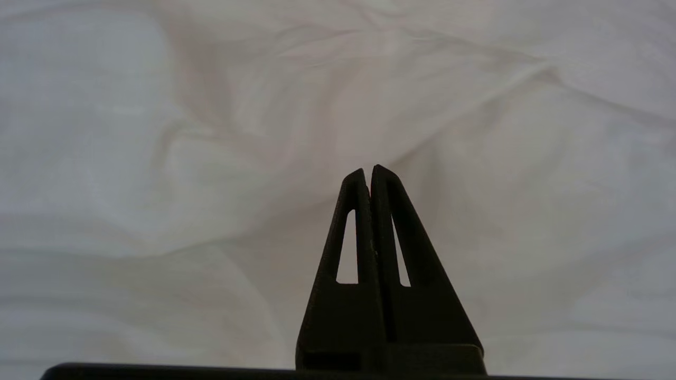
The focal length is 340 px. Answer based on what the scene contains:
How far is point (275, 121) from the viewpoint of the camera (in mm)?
187

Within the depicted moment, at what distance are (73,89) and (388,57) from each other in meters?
0.163

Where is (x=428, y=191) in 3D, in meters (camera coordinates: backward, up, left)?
(-0.198, 0.001, -0.051)

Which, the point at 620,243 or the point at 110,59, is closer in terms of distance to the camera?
the point at 110,59

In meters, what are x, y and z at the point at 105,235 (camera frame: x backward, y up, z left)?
(-0.165, -0.020, 0.112)

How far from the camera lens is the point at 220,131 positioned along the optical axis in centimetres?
18.0

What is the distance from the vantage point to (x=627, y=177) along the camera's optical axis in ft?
0.700

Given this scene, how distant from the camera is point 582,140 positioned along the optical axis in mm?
210

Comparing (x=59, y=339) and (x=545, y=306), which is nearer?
(x=59, y=339)

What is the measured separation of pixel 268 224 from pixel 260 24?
0.109 metres

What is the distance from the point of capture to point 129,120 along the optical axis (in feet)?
0.555

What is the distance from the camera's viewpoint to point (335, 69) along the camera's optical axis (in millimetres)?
192

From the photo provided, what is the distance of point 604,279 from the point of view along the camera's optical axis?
21.5cm

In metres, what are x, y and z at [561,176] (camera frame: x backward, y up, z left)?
(-0.209, 0.011, -0.136)

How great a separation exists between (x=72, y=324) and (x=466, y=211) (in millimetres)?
218

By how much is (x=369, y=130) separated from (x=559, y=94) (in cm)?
12.1

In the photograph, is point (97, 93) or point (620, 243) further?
point (620, 243)

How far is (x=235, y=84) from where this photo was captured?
18.8cm

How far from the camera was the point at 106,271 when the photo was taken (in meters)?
0.170

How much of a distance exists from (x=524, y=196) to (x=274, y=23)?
17.7 centimetres

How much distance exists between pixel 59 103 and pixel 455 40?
21.4 centimetres
